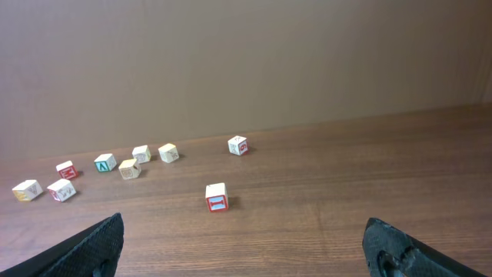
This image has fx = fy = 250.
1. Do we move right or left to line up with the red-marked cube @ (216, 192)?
left
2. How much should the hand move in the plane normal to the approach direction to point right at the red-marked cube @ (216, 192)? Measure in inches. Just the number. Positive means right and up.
(-1.7, -6.5)
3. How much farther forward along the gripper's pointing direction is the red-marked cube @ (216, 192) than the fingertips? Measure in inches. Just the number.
9.5
